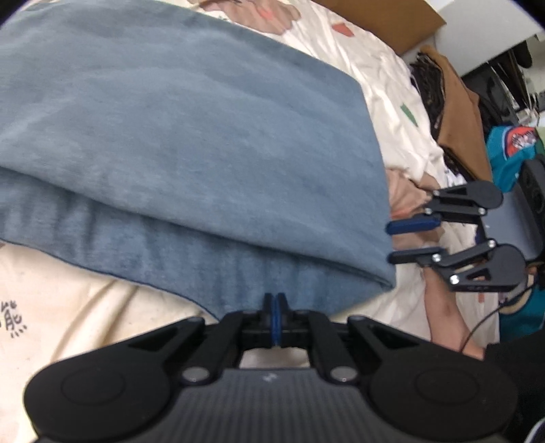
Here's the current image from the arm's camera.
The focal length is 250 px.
Query: which of the spot at <292, 70> and the spot at <438, 260> does the camera see from farther away
Tell me briefly.
Result: It's the spot at <292, 70>.
Query: Could you check which is nearer to the camera, the spot at <424, 164> or the spot at <53, 235>? Tell me briefly.
Result: The spot at <53, 235> is closer.
Query: What depth does the camera see the spot at <62, 141> at? I need it in cm. Tell me briefly.
Result: Roughly 11.5 cm.
Query: Does the spot at <173, 51> lie farther from the camera than the spot at <463, 102>? Answer yes or no.
Result: No.
